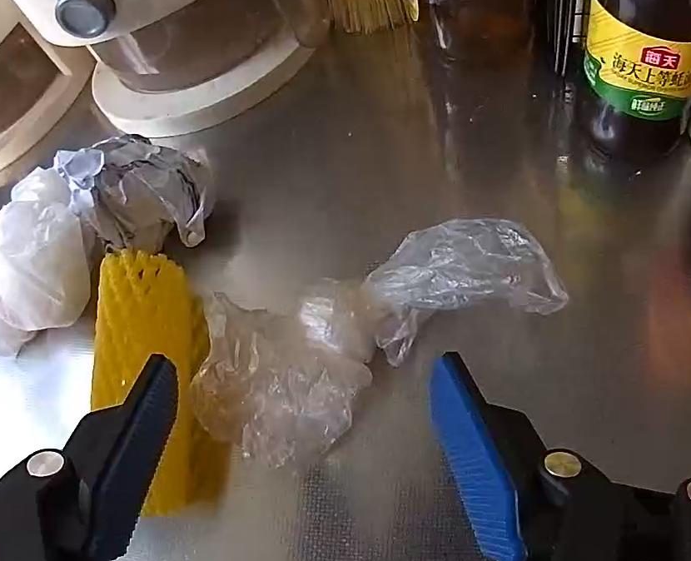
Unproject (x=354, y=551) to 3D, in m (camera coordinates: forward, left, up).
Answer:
(0.152, -0.005, -0.089)

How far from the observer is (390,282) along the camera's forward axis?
0.533 ft

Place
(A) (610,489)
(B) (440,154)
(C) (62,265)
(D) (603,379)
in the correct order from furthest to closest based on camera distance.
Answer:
1. (B) (440,154)
2. (C) (62,265)
3. (D) (603,379)
4. (A) (610,489)

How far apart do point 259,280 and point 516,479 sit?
5.78 inches

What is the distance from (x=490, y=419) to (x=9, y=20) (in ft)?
1.04

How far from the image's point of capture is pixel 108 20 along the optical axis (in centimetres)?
17.3

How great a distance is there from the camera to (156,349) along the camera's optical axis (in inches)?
6.19

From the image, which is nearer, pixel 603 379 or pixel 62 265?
pixel 603 379

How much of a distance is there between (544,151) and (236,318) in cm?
14.3

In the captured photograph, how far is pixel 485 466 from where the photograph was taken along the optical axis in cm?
8.3

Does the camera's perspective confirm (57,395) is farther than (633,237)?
Yes

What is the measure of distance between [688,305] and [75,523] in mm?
197

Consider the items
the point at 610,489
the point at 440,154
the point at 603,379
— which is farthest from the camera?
the point at 440,154

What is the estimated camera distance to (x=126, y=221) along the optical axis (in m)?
0.20

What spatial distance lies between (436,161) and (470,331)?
0.08 m

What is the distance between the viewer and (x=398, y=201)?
0.21m

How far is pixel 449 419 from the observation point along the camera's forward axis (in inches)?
4.15

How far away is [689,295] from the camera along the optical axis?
16.2 cm

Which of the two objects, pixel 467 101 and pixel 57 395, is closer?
pixel 57 395

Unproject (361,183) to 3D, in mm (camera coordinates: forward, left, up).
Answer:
(215, -7, 41)

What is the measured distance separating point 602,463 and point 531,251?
2.95 inches

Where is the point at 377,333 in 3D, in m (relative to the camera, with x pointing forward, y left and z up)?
(0.160, -0.010, -0.017)

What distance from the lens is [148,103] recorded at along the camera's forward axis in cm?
25.2
